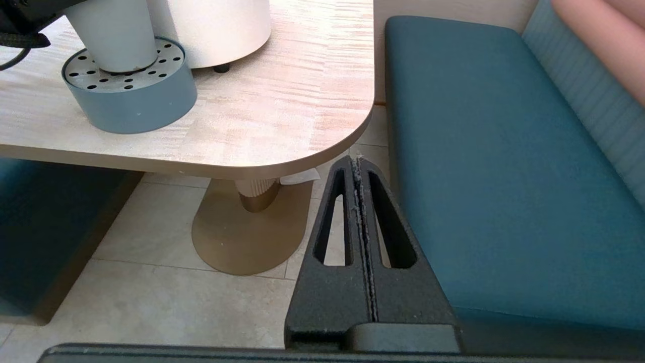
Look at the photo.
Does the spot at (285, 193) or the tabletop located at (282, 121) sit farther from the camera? spot at (285, 193)
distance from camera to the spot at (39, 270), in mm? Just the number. 822
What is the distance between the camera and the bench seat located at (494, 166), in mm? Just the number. 715
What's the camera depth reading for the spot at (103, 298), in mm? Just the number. 939
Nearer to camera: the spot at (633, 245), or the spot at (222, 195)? spot at (633, 245)
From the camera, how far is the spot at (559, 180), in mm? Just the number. 692
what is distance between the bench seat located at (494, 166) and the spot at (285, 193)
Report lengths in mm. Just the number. 704
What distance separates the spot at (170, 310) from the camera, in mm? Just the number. 922
